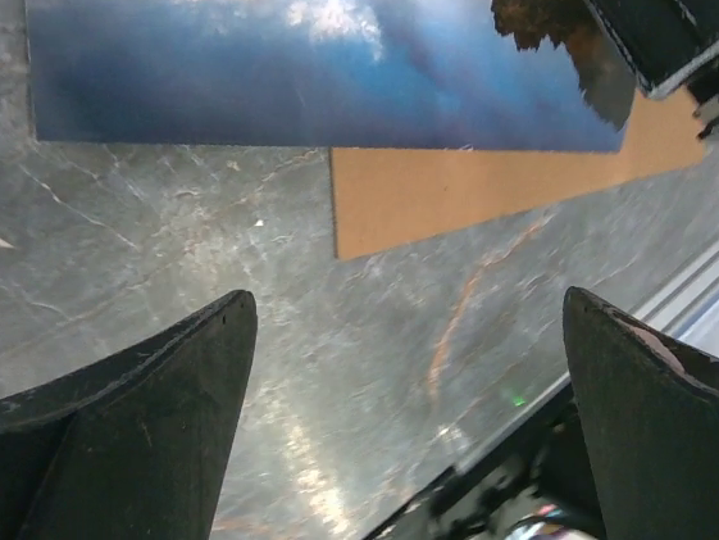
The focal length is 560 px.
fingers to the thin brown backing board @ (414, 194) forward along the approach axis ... 92 mm
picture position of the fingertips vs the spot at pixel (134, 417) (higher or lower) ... higher
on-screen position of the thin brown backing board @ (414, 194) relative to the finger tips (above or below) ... above
